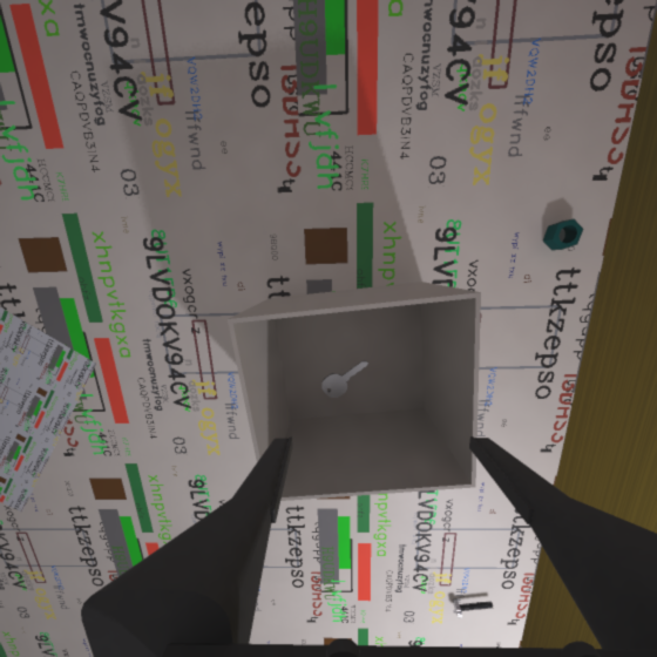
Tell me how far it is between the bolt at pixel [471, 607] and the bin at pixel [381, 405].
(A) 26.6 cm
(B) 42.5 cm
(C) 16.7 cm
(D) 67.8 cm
A
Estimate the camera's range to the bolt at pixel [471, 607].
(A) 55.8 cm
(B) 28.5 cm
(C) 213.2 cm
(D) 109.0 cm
B
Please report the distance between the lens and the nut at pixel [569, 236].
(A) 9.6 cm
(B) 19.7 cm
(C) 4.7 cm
B
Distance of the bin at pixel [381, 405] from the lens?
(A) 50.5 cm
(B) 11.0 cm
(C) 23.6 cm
C
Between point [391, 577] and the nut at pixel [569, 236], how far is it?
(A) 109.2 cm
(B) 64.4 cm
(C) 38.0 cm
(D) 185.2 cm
C
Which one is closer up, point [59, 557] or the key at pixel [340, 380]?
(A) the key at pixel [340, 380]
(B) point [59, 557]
A
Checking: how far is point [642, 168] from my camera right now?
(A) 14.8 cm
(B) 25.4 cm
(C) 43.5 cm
C
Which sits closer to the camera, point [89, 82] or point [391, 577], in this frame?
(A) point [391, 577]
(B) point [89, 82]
B
